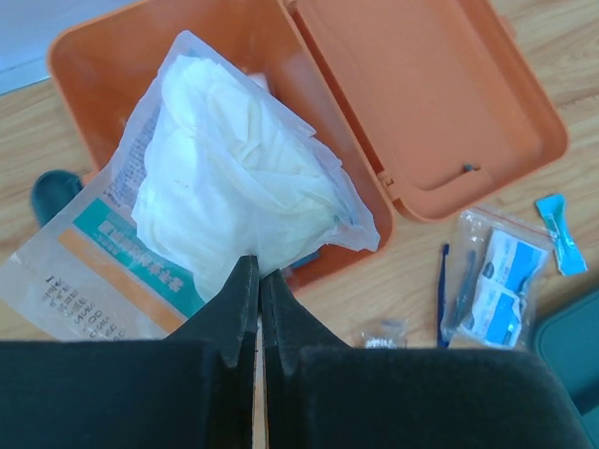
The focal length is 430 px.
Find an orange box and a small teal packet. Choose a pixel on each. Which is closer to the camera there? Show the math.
Orange box: pixel (386, 55), depth: about 32.2 cm
Small teal packet: pixel (552, 203), depth: about 39.2 cm
Depths: 32.2 < 39.2
Answer: orange box
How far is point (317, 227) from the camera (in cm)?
14.1
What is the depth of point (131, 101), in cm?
38.4
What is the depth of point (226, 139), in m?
0.13
